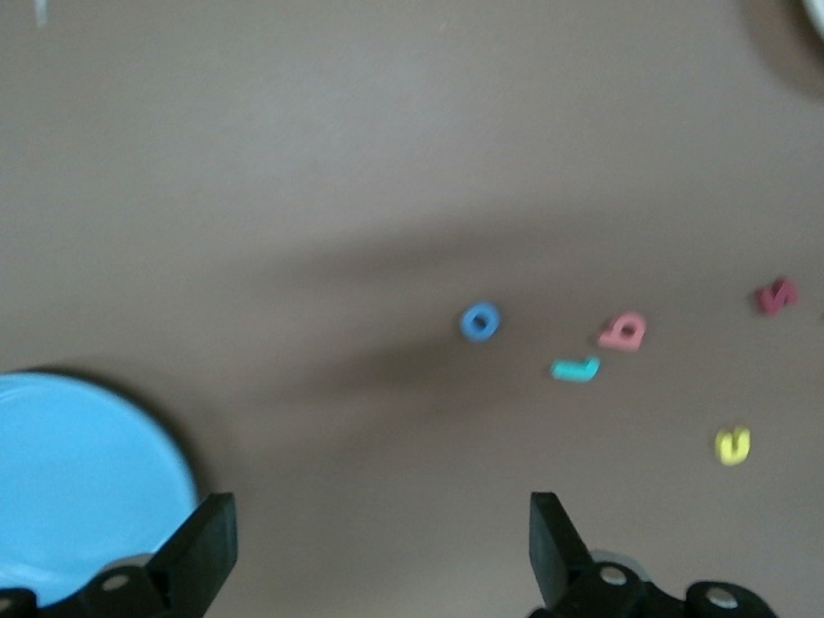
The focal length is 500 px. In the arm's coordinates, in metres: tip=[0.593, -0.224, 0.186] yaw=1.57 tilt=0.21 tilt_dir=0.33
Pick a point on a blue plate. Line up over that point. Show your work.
Blue plate: at (95, 482)
Spot straight below the gripper: (381, 325)
Gap right in the image ~ -0.209 m
Gap up in the image ~ -0.106 m
Image right, in the arm's axes = (cos(yaw), sin(yaw)) = (cos(1.57), sin(1.57)) = (0.001, 1.000)
Image up, in the arm's axes = (-sin(yaw), cos(yaw)) = (-1.000, 0.001)
Move = gap right * image right + gap up * image up = -0.209 * (0.001, 1.000) + (-0.106) * (-1.000, 0.001) = (0.106, -0.209) m
New position = tip + move = (0.593, -0.224) + (0.106, -0.209) = (0.699, -0.433) m
Distance to move = sqrt(0.106**2 + (-0.209)**2) = 0.234 m
Lined up before moving (within 0.02 m)? 0.234 >= 0.02, so no
